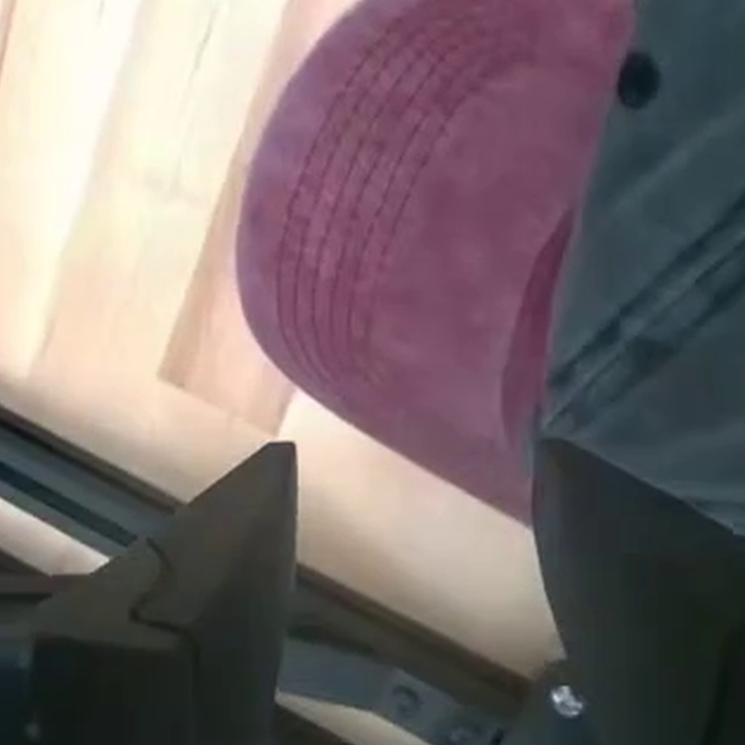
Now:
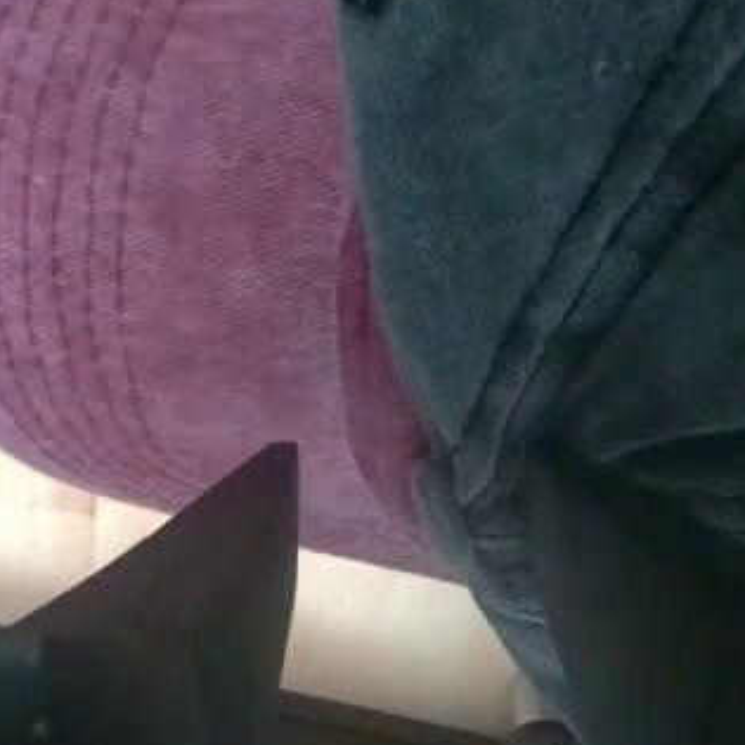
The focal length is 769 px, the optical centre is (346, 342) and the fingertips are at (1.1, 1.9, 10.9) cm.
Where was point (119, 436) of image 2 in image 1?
[345, 338]
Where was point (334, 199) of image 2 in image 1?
[545, 222]
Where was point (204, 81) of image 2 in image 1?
[484, 128]
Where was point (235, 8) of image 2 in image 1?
[515, 90]
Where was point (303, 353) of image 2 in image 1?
[492, 314]
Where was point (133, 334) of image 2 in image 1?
[386, 271]
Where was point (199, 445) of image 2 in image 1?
[398, 358]
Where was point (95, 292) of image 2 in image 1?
[373, 238]
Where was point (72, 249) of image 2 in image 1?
[368, 208]
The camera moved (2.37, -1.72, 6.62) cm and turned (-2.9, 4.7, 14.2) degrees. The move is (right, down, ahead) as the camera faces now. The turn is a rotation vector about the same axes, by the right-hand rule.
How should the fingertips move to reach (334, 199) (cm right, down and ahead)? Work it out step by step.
In image 1: (545, 222)
Lens distortion: small
With the camera's turn undone = (545, 222) rotated by (2.9, -4.7, -14.2) degrees = (441, 147)
Disparity in x = 441 - 334 = 107 px
Pixels from centre = 441 - 346 = 95 px
Depth = (focal length × move right - pixels from centre × move ahead) / disparity = (769 × 2.37 - 95 × 6.62) / 107 = (1822.53 - 628.9) / 107 = 1193.63 / 107 = 11.2 cm
Right of the camera = (x - centre x) × depth / focal length = (334 - 346) × 11.2 / 769 = -0.2 cm
Down from the camera = (y - centre y) × depth / focal length = (199 - 342) × 11.2 / 769 = -2.1 cm
Offset = (right, down, depth) - fingertips = (-0.2, -2.1, 11.2) - (1.1, 1.9, 10.9) = (-1.3, -4.0, 0.3) cm
Is that point where the fingertips would close? no
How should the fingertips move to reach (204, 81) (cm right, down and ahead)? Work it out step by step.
In image 1: (484, 128)
Lens distortion: small
With the camera's turn undone = (484, 128) rotated by (2.9, -4.7, -14.2) degrees = (360, 68)
Disparity in x = 360 - 204 = 156 px
Pixels from centre = 360 - 346 = 14 px
Depth = (focal length × move right - pixels from centre × move ahead) / disparity = (769 × 2.37 - 14 × 6.62) / 156 = (1822.53 - 92.68) / 156 = 1729.85 / 156 = 11.1 cm
Right of the camera = (x - centre x) × depth / focal length = (204 - 346) × 11.1 / 769 = -2.0 cm
Down from the camera = (y - centre y) × depth / focal length = (81 - 342) × 11.1 / 769 = -3.8 cm
Offset = (right, down, depth) - fingertips = (-2.0, -3.8, 11.1) - (1.1, 1.9, 10.9) = (-3.1, -5.7, 0.2) cm
Is that point where the fingertips would close? no
